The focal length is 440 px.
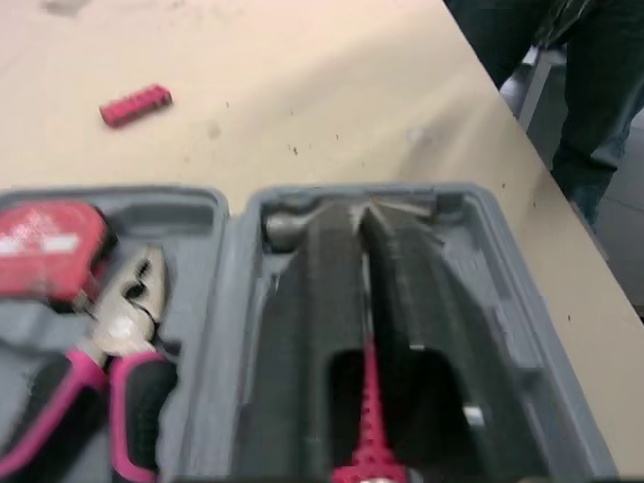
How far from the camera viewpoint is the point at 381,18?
427 millimetres

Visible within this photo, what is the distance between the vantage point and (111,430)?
13.8 centimetres

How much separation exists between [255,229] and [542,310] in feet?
0.406

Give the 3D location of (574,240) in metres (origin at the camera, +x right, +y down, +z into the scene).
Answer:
(0.126, -0.001, 0.215)

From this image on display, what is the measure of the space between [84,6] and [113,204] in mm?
377

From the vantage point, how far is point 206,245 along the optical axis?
201mm

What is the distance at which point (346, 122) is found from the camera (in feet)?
0.968

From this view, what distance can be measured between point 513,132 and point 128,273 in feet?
0.806

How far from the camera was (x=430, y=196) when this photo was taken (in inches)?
8.45

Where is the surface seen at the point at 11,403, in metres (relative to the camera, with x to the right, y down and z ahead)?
(-0.108, 0.057, 0.154)

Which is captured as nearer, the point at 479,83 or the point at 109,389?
the point at 109,389

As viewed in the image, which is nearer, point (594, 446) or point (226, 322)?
point (594, 446)

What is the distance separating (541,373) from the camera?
0.490 ft

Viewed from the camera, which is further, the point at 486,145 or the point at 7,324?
the point at 486,145

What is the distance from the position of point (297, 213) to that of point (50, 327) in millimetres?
112

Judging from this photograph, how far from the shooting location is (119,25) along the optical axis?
42.9 centimetres

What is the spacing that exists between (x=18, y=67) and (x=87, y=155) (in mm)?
166

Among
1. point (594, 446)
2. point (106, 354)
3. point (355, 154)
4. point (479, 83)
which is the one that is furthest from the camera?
point (479, 83)

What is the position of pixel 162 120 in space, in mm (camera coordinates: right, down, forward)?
(-109, -83, 302)

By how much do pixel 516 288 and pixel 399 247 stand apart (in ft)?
0.402

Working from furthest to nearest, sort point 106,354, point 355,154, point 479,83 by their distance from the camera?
point 479,83
point 355,154
point 106,354

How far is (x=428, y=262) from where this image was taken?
0.234 feet

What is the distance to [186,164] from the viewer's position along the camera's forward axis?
0.266 m
